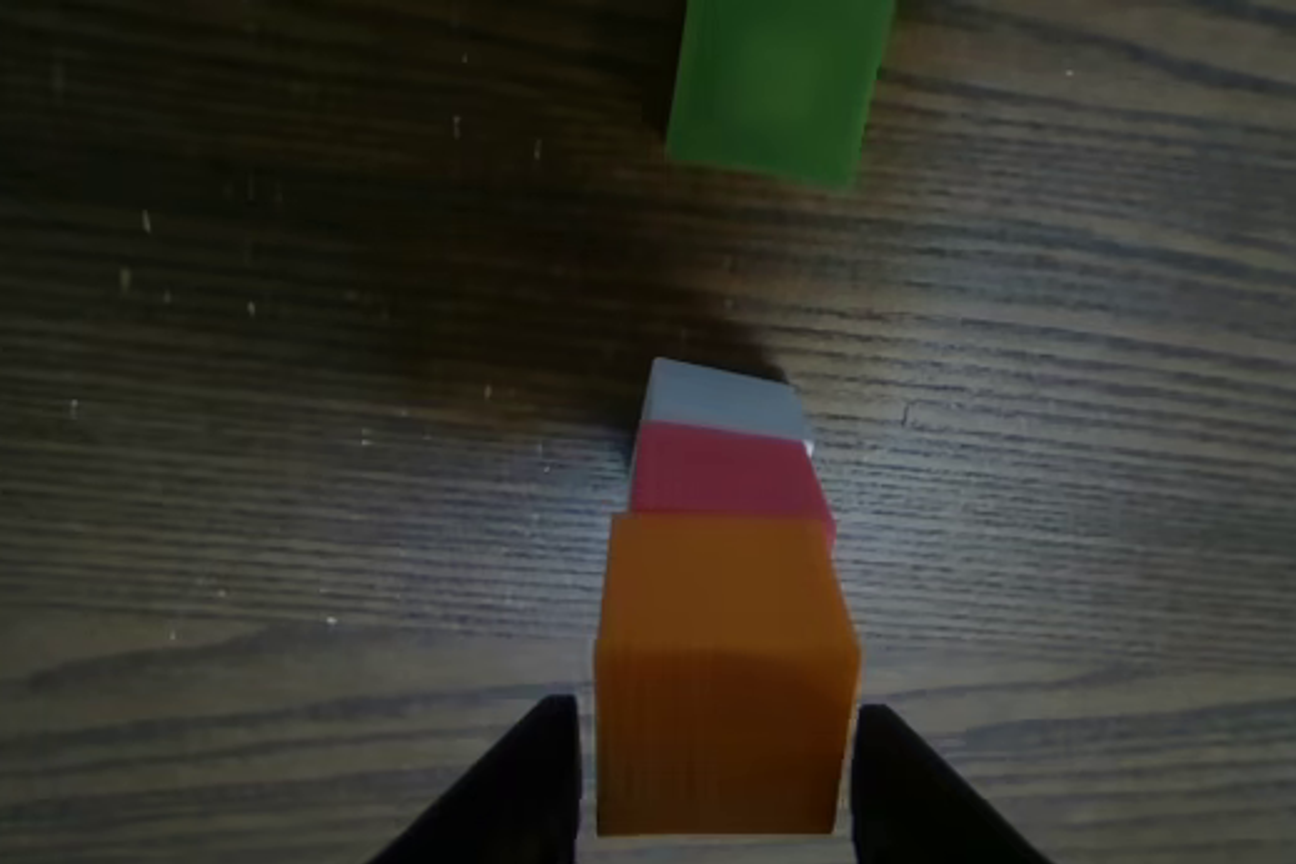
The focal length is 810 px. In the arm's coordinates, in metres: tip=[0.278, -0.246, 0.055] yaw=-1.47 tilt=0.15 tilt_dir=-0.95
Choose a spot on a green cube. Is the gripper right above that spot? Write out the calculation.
Green cube: at (780, 63)
Spot straight below the gripper: (705, 750)
Offset right in the picture: about 0.013 m
Offset up in the picture: about 0.076 m
Picture right, in the arm's axes = (cos(yaw), sin(yaw)) = (cos(-1.47), sin(-1.47)) = (0.101, -0.995)
Picture up, in the arm's axes = (-sin(yaw), cos(yaw)) = (0.995, 0.101)
Move = offset right * picture right + offset up * picture up = 0.013 * (0.101, -0.995) + 0.076 * (0.995, 0.101) = (0.077, -0.005) m
Goal = tip + move = (0.278, -0.246) + (0.077, -0.005) = (0.355, -0.251) m
Distance to move = sqrt(0.077^2 + (-0.005)^2) = 0.077 m
Lined up (within 0.02 m)? 0.077 >= 0.02, so no
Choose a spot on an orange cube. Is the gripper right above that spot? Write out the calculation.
Orange cube: at (725, 650)
Spot straight below the gripper: (705, 750)
Offset right in the picture: about 0.001 m
Offset up in the picture: about 0.022 m
Picture right, in the arm's axes = (cos(yaw), sin(yaw)) = (cos(-1.47), sin(-1.47)) = (0.101, -0.995)
Picture up, in the arm's axes = (-sin(yaw), cos(yaw)) = (0.995, 0.101)
Move = offset right * picture right + offset up * picture up = 0.001 * (0.101, -0.995) + 0.022 * (0.995, 0.101) = (0.022, 0.001) m
Goal = tip + move = (0.278, -0.246) + (0.022, 0.001) = (0.300, -0.245) m
Distance to move = sqrt(0.022^2 + 0.001^2) = 0.022 m
Lined up (within 0.02 m)? 0.022 >= 0.02, so no
